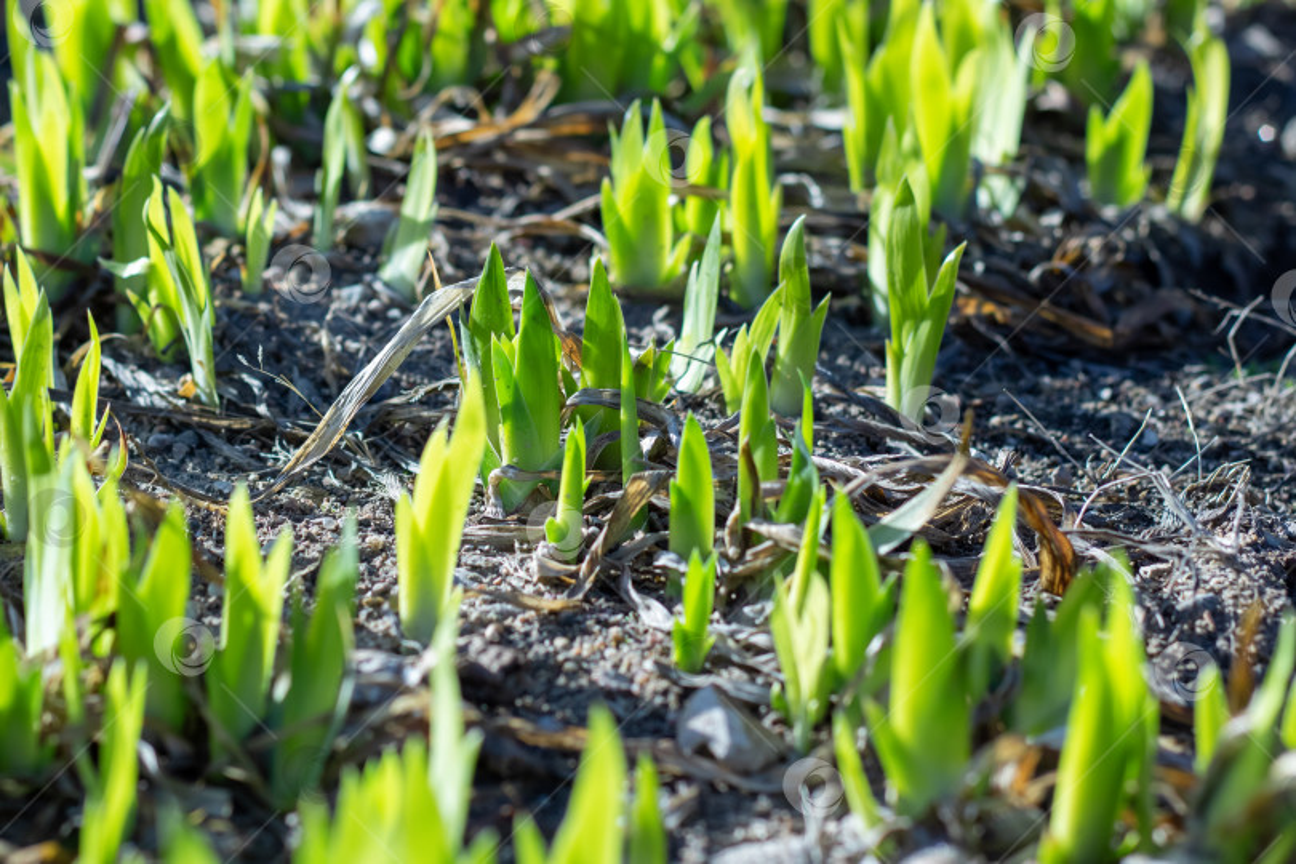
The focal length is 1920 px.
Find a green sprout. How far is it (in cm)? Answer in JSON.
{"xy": [316, 672], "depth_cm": 68.4}
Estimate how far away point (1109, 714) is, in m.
0.632
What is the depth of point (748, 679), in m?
0.766
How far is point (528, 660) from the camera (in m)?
0.774
